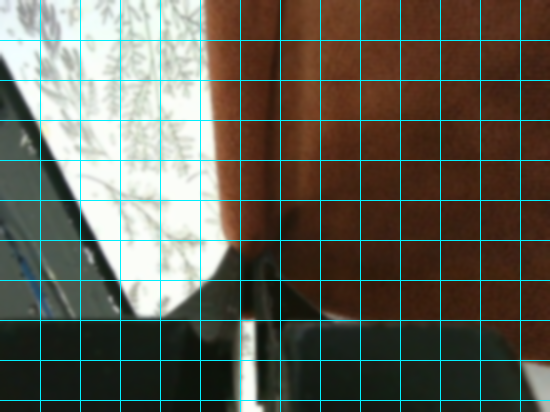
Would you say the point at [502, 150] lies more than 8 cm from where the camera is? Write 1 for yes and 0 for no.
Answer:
1
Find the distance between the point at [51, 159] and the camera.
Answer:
Around 20.5 cm.
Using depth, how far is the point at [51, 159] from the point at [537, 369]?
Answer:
Around 24.2 cm.
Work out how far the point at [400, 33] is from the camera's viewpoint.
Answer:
Around 11.5 cm.
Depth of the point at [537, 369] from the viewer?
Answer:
Around 12.5 cm.
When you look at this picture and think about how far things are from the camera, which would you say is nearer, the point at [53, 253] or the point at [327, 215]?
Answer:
The point at [327, 215].
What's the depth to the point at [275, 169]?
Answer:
Around 13.7 cm.
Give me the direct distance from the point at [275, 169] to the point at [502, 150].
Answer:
Around 7.0 cm.
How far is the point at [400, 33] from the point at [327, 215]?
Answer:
Around 6.2 cm.
